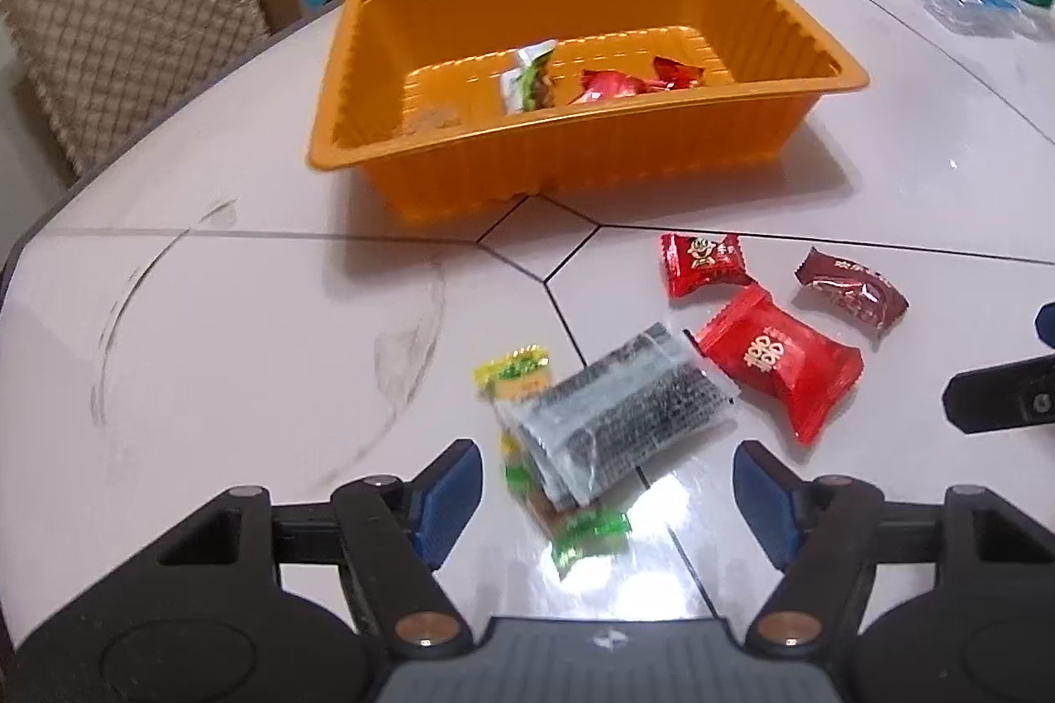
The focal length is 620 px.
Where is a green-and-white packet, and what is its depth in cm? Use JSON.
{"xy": [531, 79], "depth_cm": 33.6}
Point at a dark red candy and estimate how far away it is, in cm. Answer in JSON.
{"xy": [853, 294], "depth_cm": 26.2}
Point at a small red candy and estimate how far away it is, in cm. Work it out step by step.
Position in the image: (703, 263)
Edges: (662, 269), (742, 253)
Apparent size = sqrt((742 - 662)**2 + (269 - 253)**2) = 82 px
True size ~ 3.7 cm
Distance = focal length * true size / apparent size = 620 * 3.7 / 82 = 28.0 cm
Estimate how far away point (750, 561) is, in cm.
20.8
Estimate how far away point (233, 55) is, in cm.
88.9
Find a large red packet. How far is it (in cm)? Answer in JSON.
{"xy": [779, 361], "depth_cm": 22.9}
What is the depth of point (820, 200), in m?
0.320
